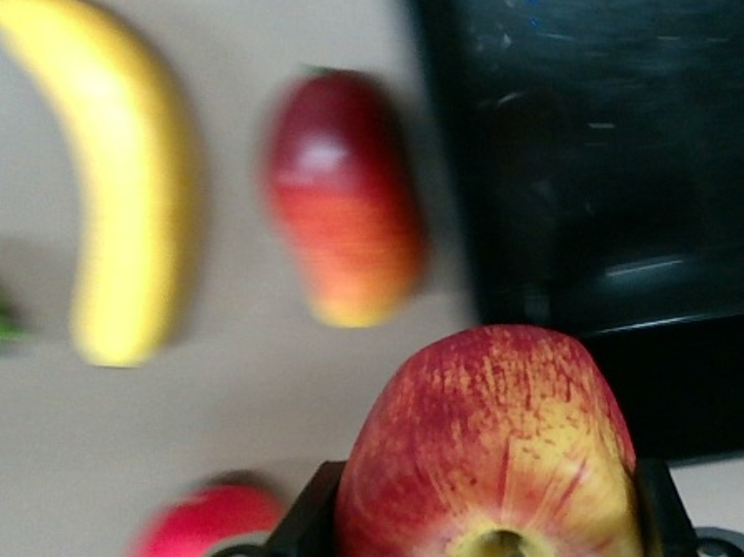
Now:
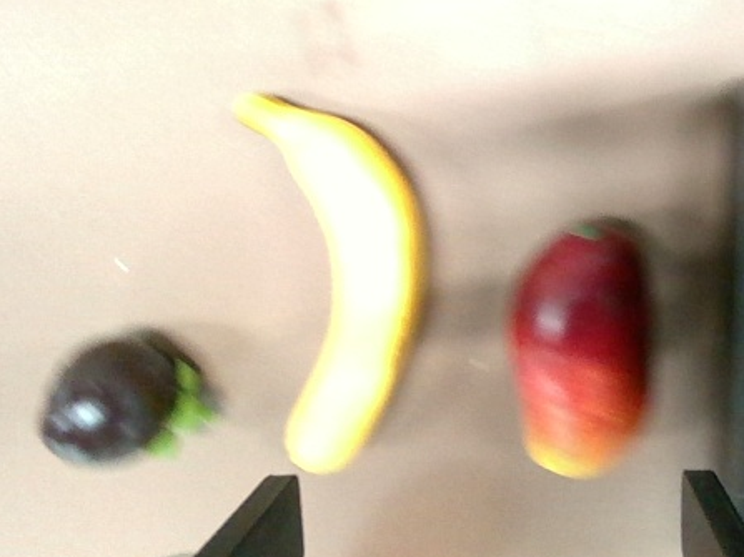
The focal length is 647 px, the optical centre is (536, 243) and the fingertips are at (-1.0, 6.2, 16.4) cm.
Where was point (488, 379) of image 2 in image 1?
[282, 255]
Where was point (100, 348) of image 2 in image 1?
out of view
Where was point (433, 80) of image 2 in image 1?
out of view
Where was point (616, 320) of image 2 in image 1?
[366, 153]
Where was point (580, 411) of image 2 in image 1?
[352, 251]
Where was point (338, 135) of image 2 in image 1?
[63, 9]
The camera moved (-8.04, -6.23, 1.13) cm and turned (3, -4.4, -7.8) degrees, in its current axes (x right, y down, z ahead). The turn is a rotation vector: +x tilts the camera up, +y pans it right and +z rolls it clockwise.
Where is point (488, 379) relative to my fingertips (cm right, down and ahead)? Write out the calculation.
Match in image 1: (282, 255)
Lens distortion: small
Without the rotation = (282, 255) rotated by (-3, 4.4, 7.8) degrees = (336, 258)
Parallax in x = 336 - 488 = -152 px
Pixels from centre = 336 - 536 = -200 px
Depth = (focal length * move right - pixels from centre * move ahead) / parallax = (647 * (-8.04) - (-200) * 1.13) / (-152) = (-5201.88 - (-226)) / (-152) = -4975.88 / (-152) = 32.7 cm
Right of the camera = (x - centre x) * depth / focal length = (488 - 536) * 32.7 / 647 = -2.4 cm
Down from the camera = (y - centre y) * depth / focal length = (379 - 243) * 32.7 / 647 = 6.9 cm
Offset = (right, down, depth) - fingertips = (-2.4, 6.9, 32.7) - (-1.0, 6.2, 16.4) = (-1.4, 0.7, 16.3) cm
Is that point where the fingertips would close? no
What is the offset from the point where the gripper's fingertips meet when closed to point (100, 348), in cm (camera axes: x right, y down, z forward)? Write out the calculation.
Match in image 1: out of view, so can't triangulate
Depth ≈ 31.2 cm
Right of the camera ≈ -21.3 cm
Down from the camera ≈ 5.1 cm
Offset = (right, down, depth) - fingertips = (-21.3, 5.1, 31.2) - (-1.0, 6.2, 16.4) = (-20.3, -1.1, 14.8) cm
Is that point where the fingertips would close? no
